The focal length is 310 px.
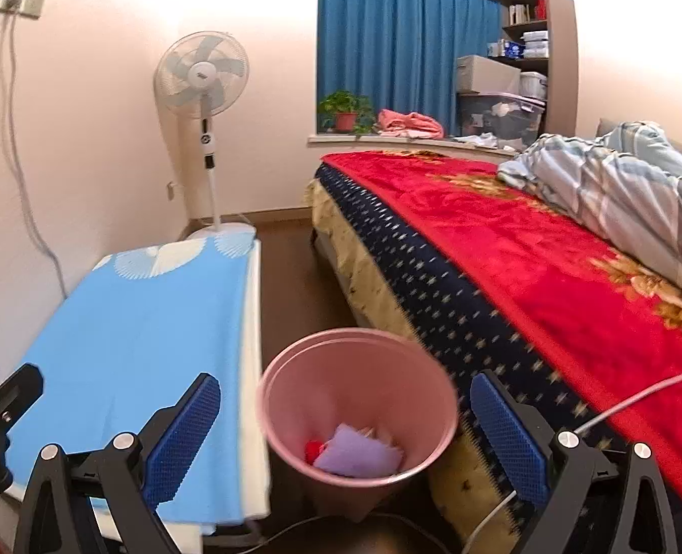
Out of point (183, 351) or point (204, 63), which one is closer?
point (183, 351)

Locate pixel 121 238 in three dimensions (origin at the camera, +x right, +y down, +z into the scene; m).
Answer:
(-0.716, -0.134, 0.825)

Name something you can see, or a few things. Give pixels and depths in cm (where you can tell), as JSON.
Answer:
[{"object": "bed", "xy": [520, 263], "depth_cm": 35.5}, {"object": "blue-topped table", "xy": [142, 323], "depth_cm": 45.4}, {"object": "pale purple sheet", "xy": [357, 457], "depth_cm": 38.7}, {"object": "pink bin", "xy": [359, 404], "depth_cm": 50.1}, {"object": "blue curtain", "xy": [394, 46], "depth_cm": 193.7}, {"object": "white cable", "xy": [653, 389]}]

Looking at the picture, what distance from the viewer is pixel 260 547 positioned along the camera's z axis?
37.3 centimetres

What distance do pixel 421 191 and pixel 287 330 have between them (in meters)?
0.625

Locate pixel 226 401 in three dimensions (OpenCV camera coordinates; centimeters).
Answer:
(-13.3, 14.2, 32.1)

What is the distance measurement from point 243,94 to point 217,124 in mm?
214

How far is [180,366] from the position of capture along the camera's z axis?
1.229 ft

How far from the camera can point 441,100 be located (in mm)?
2201

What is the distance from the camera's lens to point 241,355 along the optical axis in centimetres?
39.2

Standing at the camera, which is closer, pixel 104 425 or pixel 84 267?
pixel 104 425

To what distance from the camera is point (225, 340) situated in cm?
41.6

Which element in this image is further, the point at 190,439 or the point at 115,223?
the point at 115,223

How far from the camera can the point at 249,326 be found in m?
0.452

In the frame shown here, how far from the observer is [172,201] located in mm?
1363

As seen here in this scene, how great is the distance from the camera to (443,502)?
0.324 metres

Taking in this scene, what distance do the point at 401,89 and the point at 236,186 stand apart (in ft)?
4.995

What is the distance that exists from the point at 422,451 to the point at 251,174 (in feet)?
5.358
